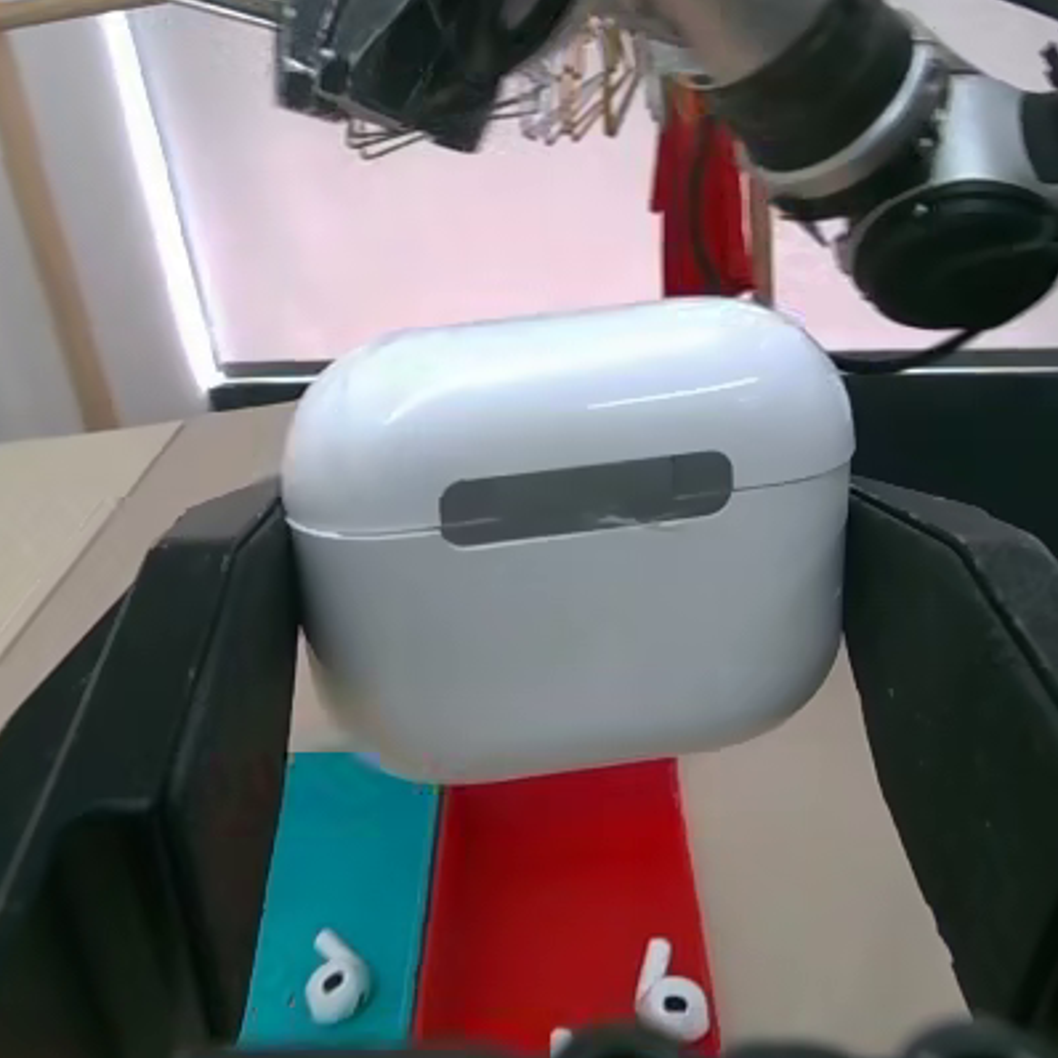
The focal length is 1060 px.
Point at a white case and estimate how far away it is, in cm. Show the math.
Location: (567, 522)
Edges: (302, 574), (845, 509)
Apparent size = √((845 - 302)² + (574 - 509)²) = 547 px
True size ≈ 4.8 cm
Distance = focal length × true size / apparent size = 1060 × 4.8 / 547 = 9.3 cm
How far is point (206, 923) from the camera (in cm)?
6.6
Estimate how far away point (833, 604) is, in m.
0.10
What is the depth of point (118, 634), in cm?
7.3
